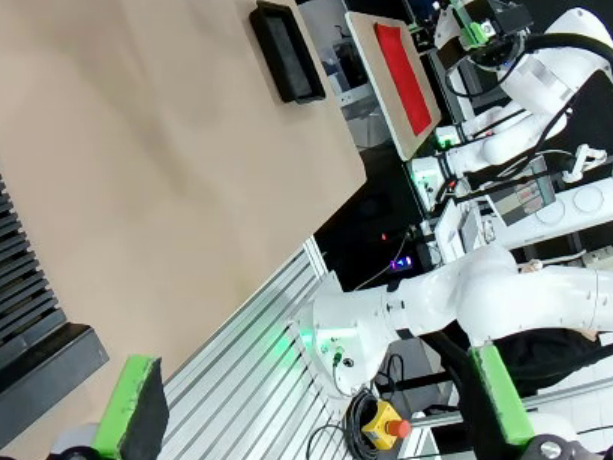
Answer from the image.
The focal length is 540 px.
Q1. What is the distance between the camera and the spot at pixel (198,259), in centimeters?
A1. 57.9 cm.

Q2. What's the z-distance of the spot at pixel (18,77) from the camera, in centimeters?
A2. 41.6 cm.

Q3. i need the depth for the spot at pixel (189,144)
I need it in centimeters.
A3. 62.3 cm.

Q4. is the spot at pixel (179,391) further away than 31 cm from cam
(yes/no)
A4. Yes.

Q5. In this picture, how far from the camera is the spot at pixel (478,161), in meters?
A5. 1.977 m.

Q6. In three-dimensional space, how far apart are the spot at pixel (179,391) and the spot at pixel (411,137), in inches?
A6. 66.2 in.

